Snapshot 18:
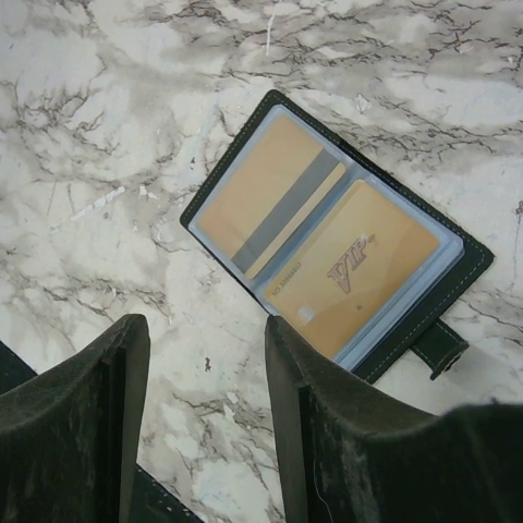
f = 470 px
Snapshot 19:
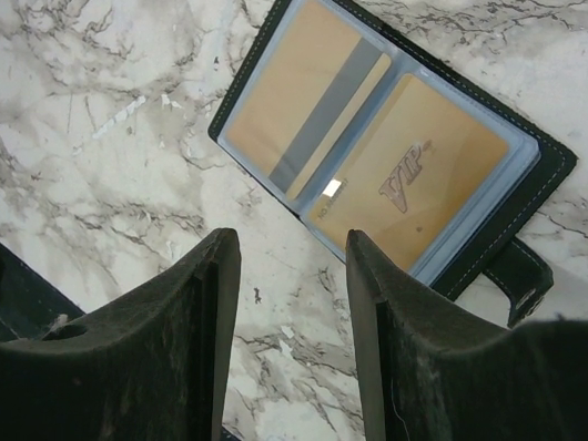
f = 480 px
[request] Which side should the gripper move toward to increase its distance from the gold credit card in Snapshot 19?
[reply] Left.
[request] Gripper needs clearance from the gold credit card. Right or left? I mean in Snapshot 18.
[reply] Left.
